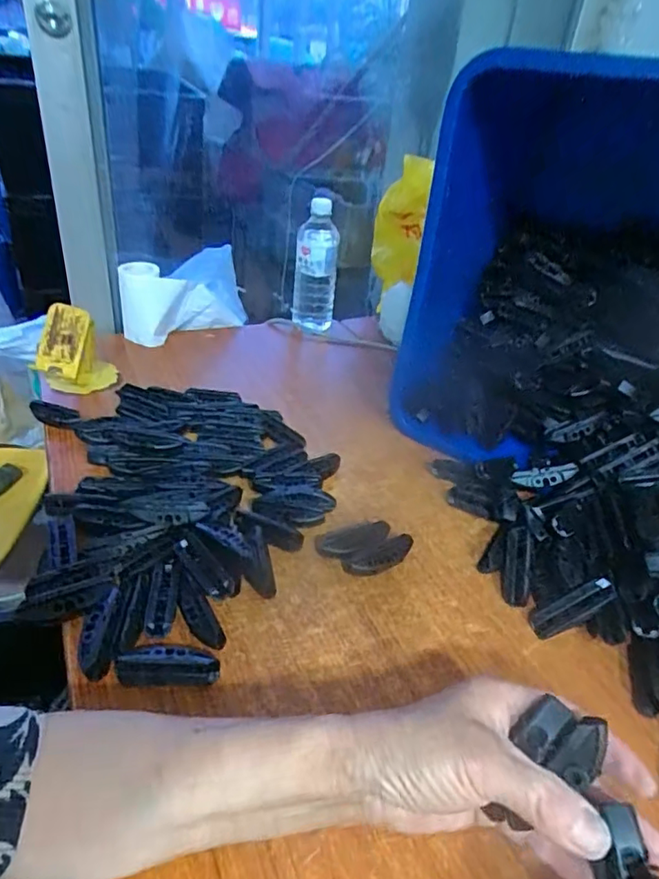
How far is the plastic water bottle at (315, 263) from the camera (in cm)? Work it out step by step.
Endpoints: (322, 196), (312, 331)
Actual size ≈ 22.9 cm
Size in the image = √((322 - 312)² + (331 - 196)²) = 135 px
Focal length ≈ 550 px
Distance from the camera = focal length × actual size / size in the image = 550 × 22.9 / 135 = 93.3 cm
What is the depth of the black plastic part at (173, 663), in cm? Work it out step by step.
Endpoints: (113, 665), (220, 665)
Actual size ≈ 7.5 cm
Size in the image = 220 - 113 = 107 px
Distance from the camera = focal length × actual size / size in the image = 550 × 7.5 / 107 = 38.6 cm
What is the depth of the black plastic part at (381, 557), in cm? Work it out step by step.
Endpoints: (345, 571), (413, 540)
Actual size ≈ 6.9 cm
Size in the image = √((413 - 345)² + (571 - 540)²) = 75 px
Distance from the camera = focal length × actual size / size in the image = 550 × 6.9 / 75 = 50.6 cm
